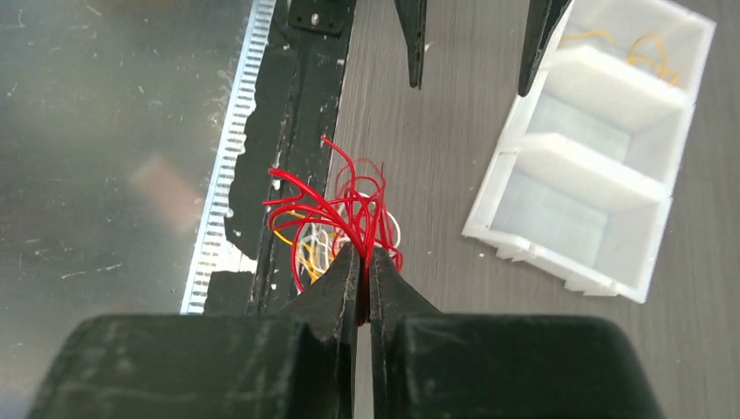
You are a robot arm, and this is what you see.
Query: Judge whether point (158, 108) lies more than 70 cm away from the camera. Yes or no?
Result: No.
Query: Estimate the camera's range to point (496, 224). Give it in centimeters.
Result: Approx. 45.0 cm.
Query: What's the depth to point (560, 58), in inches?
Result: Approx. 17.3 in.
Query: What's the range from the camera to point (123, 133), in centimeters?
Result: Approx. 42.5 cm.
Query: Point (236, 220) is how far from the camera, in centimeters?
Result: Approx. 41.6 cm.
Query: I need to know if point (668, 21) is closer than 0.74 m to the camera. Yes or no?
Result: Yes.
